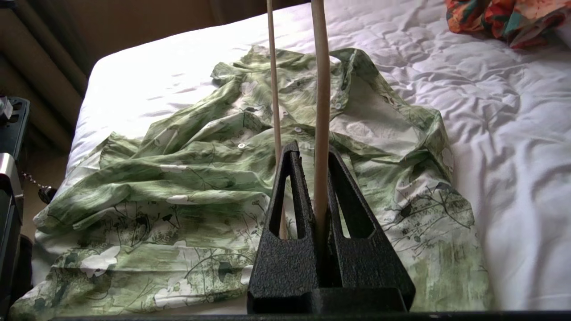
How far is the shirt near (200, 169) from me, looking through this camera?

42.5 cm

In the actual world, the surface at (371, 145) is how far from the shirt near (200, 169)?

26.8 cm

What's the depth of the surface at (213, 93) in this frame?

58.9 cm

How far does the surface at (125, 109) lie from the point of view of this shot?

59.9 cm

